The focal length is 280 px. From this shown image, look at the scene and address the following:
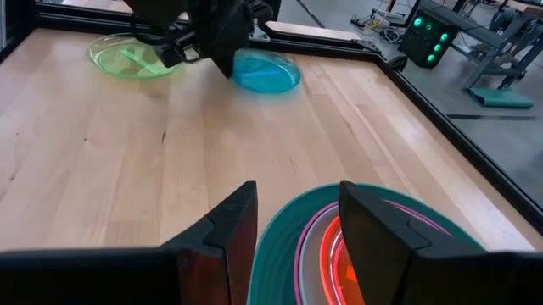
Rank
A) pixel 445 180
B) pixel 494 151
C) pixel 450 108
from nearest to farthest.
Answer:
1. pixel 445 180
2. pixel 494 151
3. pixel 450 108

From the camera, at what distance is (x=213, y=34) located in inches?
14.04

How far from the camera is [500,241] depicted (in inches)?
13.56

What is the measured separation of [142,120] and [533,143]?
10.734 feet

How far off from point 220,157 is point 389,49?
3589 mm

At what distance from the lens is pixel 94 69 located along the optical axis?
16.97 inches

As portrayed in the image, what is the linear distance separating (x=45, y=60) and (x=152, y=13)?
25.3cm

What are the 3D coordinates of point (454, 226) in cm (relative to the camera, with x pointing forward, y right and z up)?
(29.8, 20.1, -8.1)

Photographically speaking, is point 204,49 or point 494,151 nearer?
point 204,49

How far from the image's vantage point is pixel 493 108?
2.836m

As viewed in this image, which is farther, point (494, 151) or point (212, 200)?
point (494, 151)

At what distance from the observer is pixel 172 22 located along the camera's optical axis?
1.010 feet

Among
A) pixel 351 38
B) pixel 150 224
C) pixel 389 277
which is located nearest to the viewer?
pixel 389 277

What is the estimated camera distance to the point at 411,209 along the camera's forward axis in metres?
0.310

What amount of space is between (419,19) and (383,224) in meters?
3.952

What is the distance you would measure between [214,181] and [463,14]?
4.306 meters

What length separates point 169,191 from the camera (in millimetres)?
299

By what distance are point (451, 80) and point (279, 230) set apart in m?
3.669

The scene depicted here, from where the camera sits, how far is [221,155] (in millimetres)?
353

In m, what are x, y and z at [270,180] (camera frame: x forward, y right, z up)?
(0.339, -0.001, -0.035)

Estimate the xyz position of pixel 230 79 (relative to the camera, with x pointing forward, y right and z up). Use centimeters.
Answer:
(49.1, -7.2, 13.0)

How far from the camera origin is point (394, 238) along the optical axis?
65 mm

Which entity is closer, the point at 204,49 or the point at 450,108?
the point at 204,49
